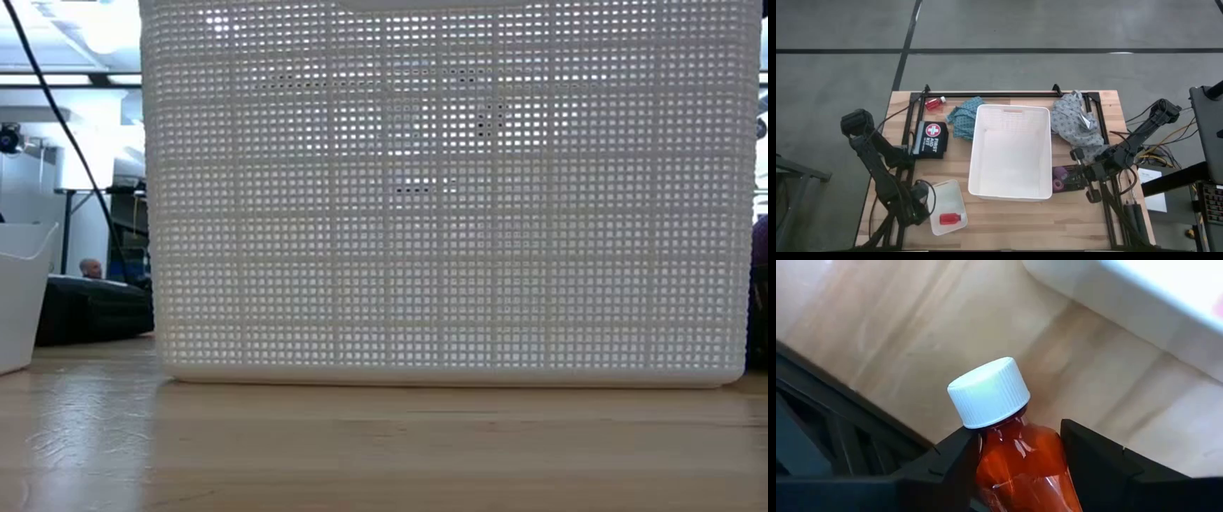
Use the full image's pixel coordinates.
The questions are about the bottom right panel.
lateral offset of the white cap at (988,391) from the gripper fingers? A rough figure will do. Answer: Left by 15 millimeters
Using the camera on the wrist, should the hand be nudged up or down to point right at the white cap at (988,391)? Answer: Up
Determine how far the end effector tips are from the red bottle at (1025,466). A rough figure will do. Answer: 24 millimeters
